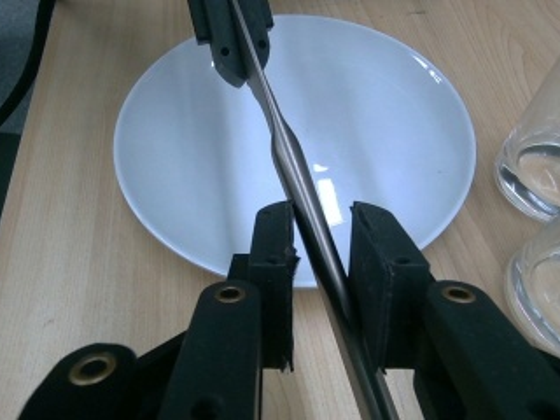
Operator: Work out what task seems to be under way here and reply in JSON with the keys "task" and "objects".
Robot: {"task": "handling a metal utensil with two grippers above a plate, possibly passing it from one to the other", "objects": ["metal utensil", "white plate", "clear glasses"]}
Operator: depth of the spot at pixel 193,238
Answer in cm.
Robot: 18.4
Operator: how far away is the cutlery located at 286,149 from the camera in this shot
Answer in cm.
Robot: 10.7
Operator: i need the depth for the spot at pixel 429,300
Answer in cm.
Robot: 6.9
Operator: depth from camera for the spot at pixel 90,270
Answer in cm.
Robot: 19.7
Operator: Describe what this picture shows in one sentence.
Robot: Dark gripper jaws surround a shiny metal utensil above a round white plate on a light wooden table, with a second dark gripper at the utensil's far end and two clear glasses at the right.
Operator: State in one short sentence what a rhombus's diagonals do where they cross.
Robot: They bisect each other at right angles.
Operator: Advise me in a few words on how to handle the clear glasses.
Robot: Grip gently around the sides.
